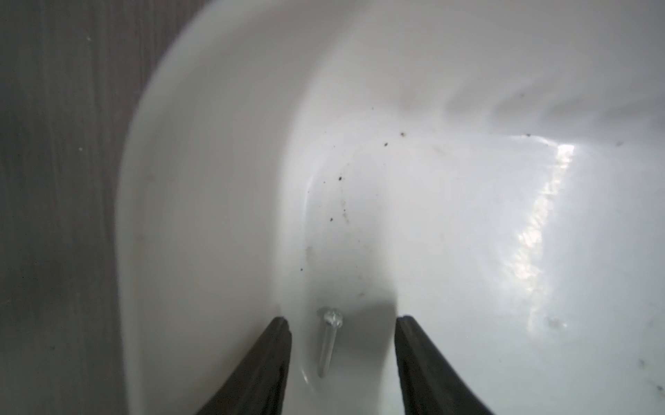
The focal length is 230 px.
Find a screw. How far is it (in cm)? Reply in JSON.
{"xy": [333, 317], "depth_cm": 10.7}
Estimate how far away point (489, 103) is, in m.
0.081
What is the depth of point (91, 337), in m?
0.147
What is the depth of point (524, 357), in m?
0.094
